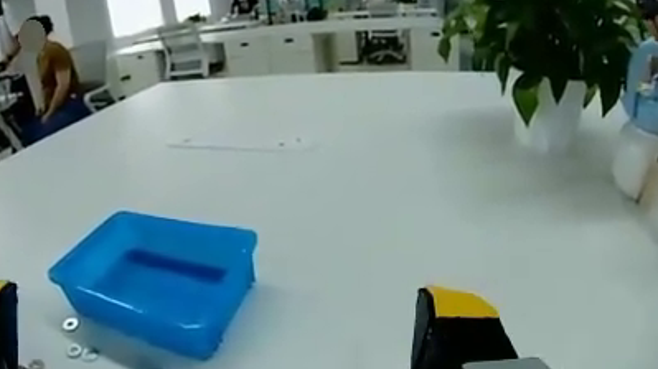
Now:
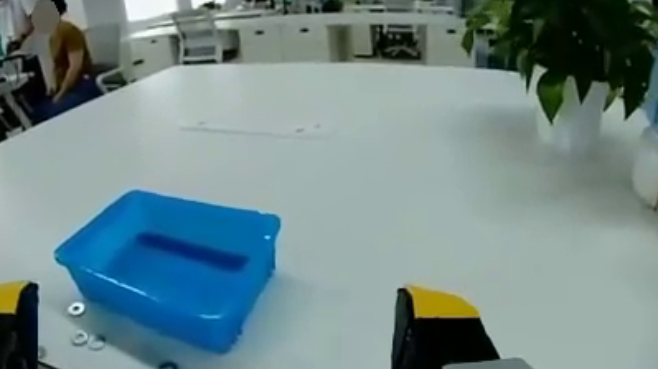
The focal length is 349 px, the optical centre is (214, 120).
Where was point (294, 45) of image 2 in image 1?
[279, 55]
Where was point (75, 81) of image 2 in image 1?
[63, 100]
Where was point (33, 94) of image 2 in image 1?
[22, 114]
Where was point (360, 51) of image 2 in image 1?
[345, 58]
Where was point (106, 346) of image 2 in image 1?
[99, 358]
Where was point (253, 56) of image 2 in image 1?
[238, 69]
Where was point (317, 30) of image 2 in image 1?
[302, 39]
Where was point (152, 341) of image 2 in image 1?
[141, 351]
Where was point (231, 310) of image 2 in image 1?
[211, 320]
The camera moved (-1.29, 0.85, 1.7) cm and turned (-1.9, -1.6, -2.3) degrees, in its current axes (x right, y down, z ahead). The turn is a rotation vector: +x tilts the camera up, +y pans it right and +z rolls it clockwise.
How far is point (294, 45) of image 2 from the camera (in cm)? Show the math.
In image 1: (279, 55)
Lens distortion: small
With the camera's turn undone = (279, 55) rotated by (1.9, 1.6, 2.3) degrees = (292, 45)
Parallax in x = 292 - 294 = -2 px, too small to triangulate
Estimated depth ≈ 255.7 cm
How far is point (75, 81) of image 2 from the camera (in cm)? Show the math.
In image 1: (63, 100)
Lens distortion: too large to triangulate
Estimated depth ≈ 210.8 cm
